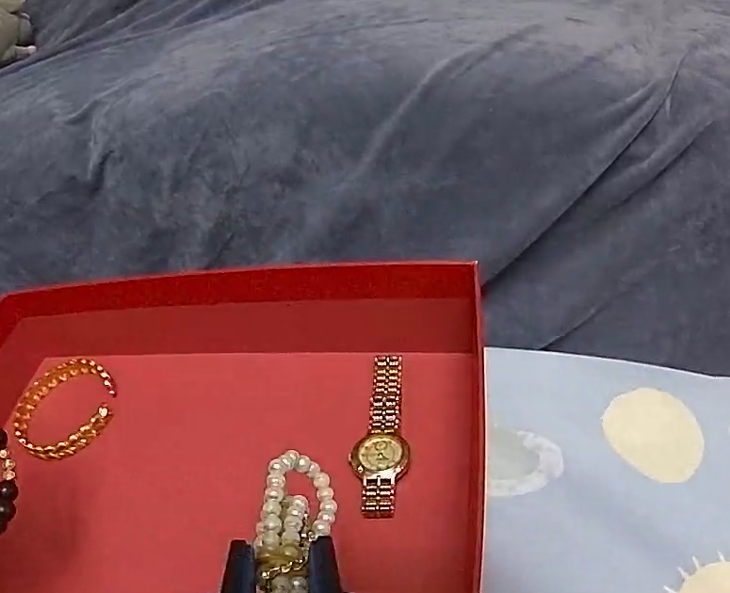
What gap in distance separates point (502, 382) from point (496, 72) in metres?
0.452

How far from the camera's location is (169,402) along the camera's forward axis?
0.254 meters

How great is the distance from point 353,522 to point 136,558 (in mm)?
86

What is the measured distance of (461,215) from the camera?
63.9 centimetres

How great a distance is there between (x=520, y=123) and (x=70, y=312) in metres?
0.492

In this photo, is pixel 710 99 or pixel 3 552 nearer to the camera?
pixel 3 552

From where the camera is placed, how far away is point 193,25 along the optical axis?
2.841ft

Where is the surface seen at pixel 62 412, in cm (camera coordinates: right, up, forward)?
(-15.0, -5.4, 25.6)

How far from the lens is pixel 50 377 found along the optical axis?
0.274m

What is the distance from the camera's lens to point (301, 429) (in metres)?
0.233

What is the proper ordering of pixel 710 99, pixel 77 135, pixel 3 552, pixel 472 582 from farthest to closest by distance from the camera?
pixel 77 135
pixel 710 99
pixel 3 552
pixel 472 582

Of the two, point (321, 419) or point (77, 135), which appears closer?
point (321, 419)

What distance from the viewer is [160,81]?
67.6 centimetres

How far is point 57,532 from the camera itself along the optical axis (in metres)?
0.204

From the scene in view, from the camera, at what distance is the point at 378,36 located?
64.6cm

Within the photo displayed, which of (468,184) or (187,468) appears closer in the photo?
(187,468)

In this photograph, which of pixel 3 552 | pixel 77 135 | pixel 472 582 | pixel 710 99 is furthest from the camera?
pixel 77 135

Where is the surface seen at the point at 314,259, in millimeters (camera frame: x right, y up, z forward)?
(-60, 45, 694)

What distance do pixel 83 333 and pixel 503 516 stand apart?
221mm

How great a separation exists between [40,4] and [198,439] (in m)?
1.293

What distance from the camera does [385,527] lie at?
7.67 inches

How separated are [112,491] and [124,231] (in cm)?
58.2

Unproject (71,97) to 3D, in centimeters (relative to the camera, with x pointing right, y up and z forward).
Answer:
(-40.0, 30.2, 71.9)
